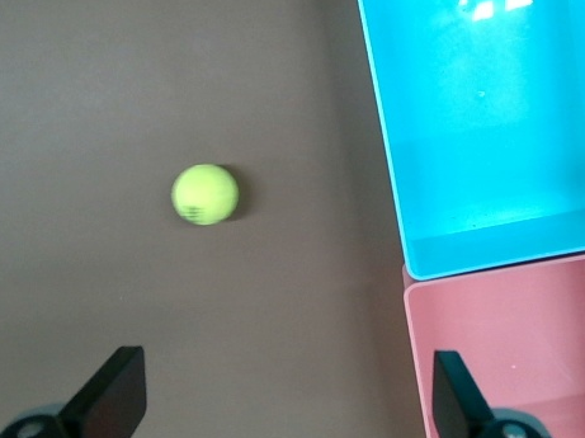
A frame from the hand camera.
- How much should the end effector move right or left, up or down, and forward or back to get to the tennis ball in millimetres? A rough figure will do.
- Should be 115 millimetres left, 9 millimetres up and 370 millimetres forward.
